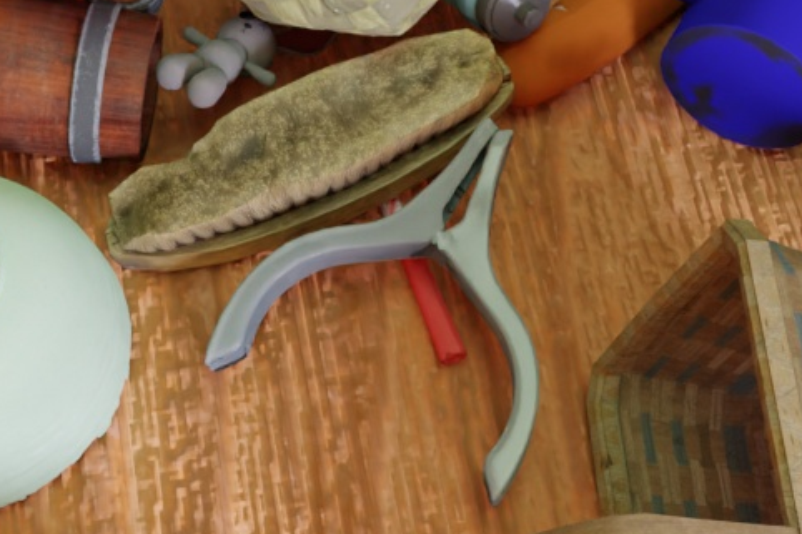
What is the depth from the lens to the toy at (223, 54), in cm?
70.1
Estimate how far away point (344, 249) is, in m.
0.627
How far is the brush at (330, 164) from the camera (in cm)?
67.2
